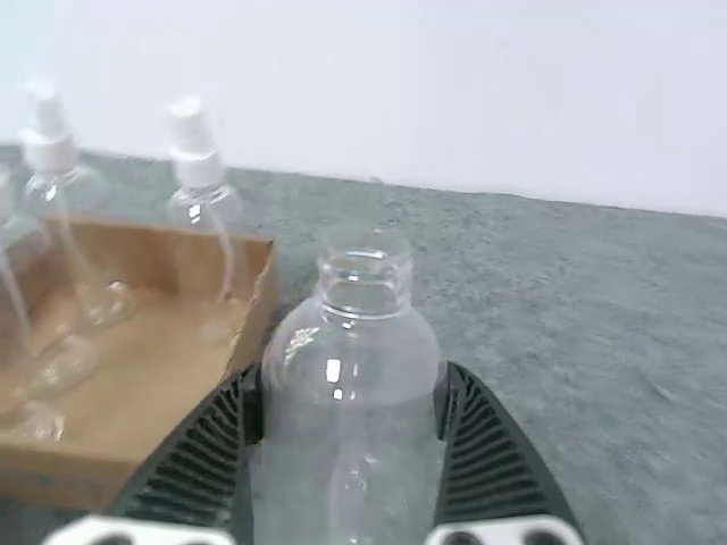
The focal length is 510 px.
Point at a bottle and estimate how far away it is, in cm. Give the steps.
Location: (354, 368)
Opposite edges: (262, 385), (439, 390)
Size in the image = √((439 − 262)² + (390 − 385)²) = 177 px
Actual size ≈ 4.1 cm
Distance = focal length × actual size ÷ size in the image = 510 × 4.1 ÷ 177 = 11.8 cm
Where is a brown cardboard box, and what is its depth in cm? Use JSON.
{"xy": [157, 371], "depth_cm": 30.3}
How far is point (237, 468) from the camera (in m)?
0.094
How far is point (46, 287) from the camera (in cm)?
32.3
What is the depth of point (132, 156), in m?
0.490
